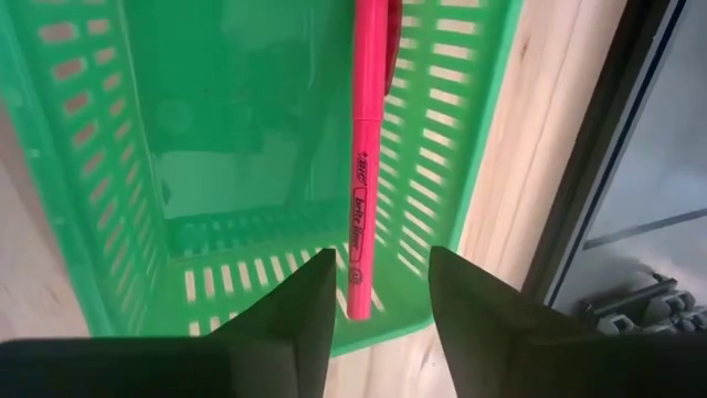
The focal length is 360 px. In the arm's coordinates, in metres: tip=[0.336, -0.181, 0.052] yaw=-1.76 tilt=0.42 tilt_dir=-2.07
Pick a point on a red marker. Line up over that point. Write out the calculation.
Red marker: pixel (365, 145)
Going straight down, the gripper lands at: (355, 227)
Offset right in the picture ≈ 0.006 m
Offset up in the picture ≈ 0.028 m
Picture right, in the arm's axes = (cos(yaw), sin(yaw)) = (cos(-1.76), sin(-1.76)) = (-0.188, -0.982)
Picture up, in the arm's axes = (-sin(yaw), cos(yaw)) = (0.982, -0.188)
Move = offset right × picture right + offset up × picture up = 0.006 × (-0.188, -0.982) + 0.028 × (0.982, -0.188) = (0.026, -0.011) m
Goal = tip + move = (0.336, -0.181) + (0.026, -0.011) = (0.362, -0.192) m
Distance to move = √(0.026² + (-0.011)²) = 0.028 m
Lined up already (within 0.02 m)? 0.028 ≥ 0.02, so no
